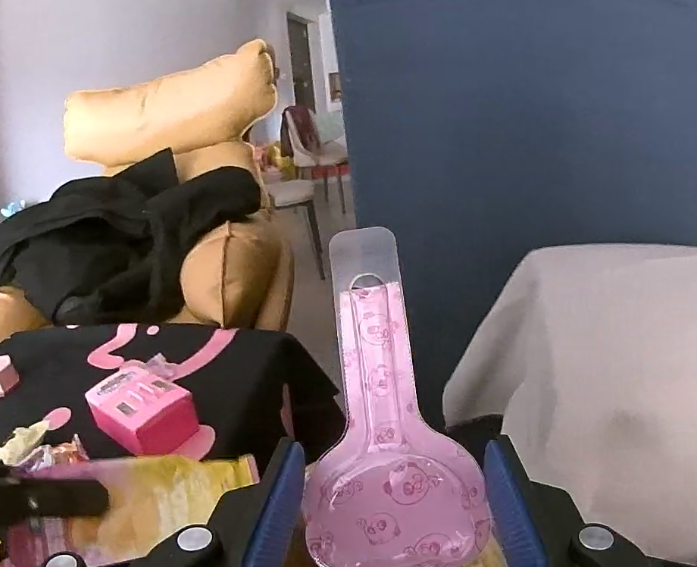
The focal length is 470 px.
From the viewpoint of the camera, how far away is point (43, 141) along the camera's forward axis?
222.2cm

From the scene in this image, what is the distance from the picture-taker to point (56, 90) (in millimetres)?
2256

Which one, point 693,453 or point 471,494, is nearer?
point 471,494

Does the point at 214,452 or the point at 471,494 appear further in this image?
the point at 214,452

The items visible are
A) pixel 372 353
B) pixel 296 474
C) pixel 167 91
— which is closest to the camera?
pixel 296 474

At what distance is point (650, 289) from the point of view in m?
0.245

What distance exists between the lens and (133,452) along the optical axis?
0.400 metres

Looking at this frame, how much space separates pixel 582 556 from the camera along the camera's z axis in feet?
0.206

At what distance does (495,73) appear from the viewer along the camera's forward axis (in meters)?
0.364

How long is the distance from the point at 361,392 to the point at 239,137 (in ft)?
3.905

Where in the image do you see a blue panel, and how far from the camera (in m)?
(620, 126), 0.344 m

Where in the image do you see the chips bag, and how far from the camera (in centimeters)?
[151,490], 19.9 centimeters

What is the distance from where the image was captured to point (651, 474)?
0.542 ft

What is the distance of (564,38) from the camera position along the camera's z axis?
332 millimetres

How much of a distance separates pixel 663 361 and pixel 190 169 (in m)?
1.111

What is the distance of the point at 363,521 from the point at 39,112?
2943mm

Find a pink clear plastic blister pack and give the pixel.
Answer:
(386,430)

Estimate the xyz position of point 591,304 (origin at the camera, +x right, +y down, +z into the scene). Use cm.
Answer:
(14.1, 1.0, 24.8)

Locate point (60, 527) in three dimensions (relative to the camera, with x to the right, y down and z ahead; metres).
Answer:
(-0.140, 0.109, 0.168)

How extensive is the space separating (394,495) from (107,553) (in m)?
0.157
